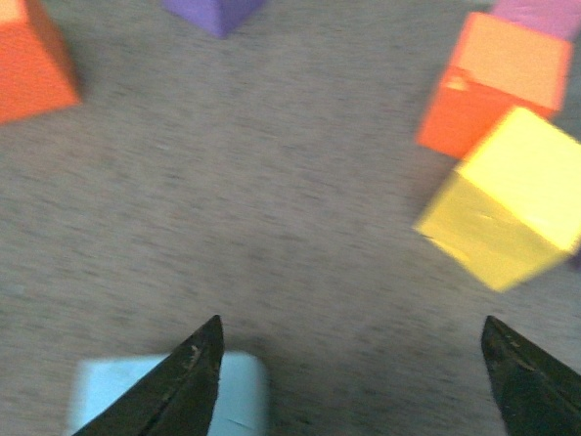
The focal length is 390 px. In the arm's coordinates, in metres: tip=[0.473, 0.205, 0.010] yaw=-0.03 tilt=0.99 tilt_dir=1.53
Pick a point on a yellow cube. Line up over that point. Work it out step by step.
Yellow cube: pixel (518, 200)
Spot straight below the gripper: (324, 376)
Offset right in the picture ~ 0.073 m
Offset up in the picture ~ 0.058 m
Picture right, in the arm's axes = (cos(yaw), sin(yaw)) = (cos(-0.03), sin(-0.03)) = (1.000, -0.030)
Picture up, in the arm's axes = (-sin(yaw), cos(yaw)) = (0.030, 1.000)
Move = offset right * picture right + offset up * picture up = 0.073 * (1.000, -0.030) + 0.058 * (0.030, 1.000) = (0.075, 0.056) m
Target = tip + move = (0.473, 0.205) + (0.075, 0.056) = (0.548, 0.261) m
Distance to move = sqrt(0.075**2 + 0.056**2) = 0.094 m
Lined up already (within 0.02 m)? 0.094 >= 0.02, so no
